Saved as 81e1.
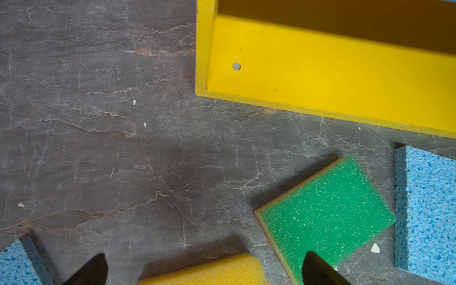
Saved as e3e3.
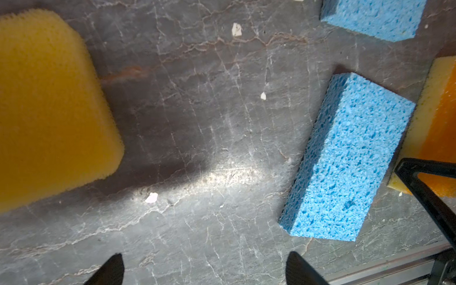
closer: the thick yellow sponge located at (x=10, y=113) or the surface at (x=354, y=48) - the thick yellow sponge located at (x=10, y=113)
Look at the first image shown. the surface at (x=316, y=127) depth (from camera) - 24.6 cm
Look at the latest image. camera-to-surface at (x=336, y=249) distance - 21.5 cm
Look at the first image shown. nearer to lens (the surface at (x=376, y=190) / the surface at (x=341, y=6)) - the surface at (x=376, y=190)
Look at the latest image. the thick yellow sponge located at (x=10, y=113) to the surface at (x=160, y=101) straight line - 6.8 cm
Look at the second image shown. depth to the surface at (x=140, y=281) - 14.0 cm
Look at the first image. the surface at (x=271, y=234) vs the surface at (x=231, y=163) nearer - the surface at (x=271, y=234)
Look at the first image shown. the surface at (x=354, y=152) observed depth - 24.4 cm
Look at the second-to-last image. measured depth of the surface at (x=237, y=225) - 19.8 cm
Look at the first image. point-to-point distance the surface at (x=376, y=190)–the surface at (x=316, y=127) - 8.8 cm
